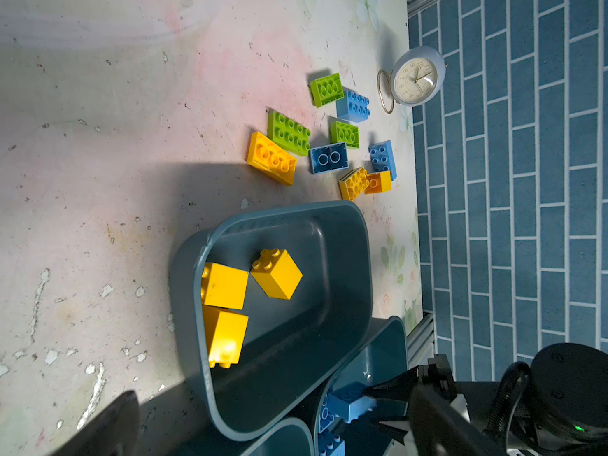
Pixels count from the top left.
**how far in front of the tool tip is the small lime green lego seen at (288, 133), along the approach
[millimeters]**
Roughly 277 millimeters.

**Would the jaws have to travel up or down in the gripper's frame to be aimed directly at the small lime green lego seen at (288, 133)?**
Shift up.

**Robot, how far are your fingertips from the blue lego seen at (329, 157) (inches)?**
That's about 12.6 inches.

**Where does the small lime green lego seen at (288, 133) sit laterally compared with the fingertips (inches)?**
0.8 inches to the right or so.

